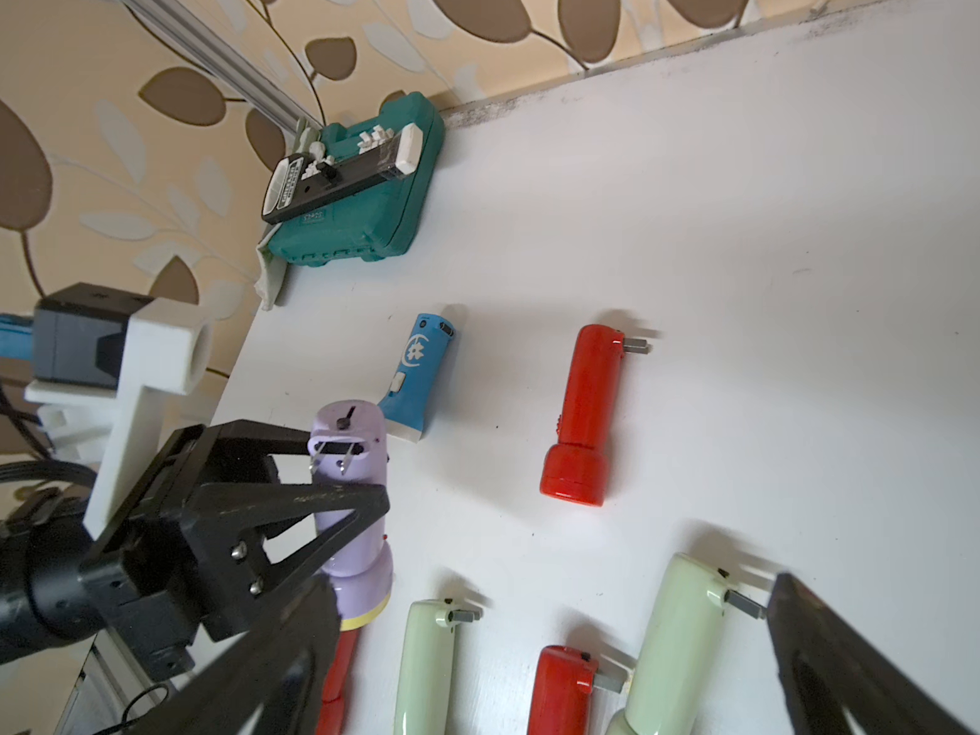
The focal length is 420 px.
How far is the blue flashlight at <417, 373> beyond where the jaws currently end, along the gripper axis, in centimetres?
28.7 centimetres more.
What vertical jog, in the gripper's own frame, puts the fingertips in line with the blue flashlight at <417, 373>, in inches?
Move 3.8 inches down.
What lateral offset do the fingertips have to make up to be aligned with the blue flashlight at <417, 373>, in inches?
Maybe 5.1 inches left.
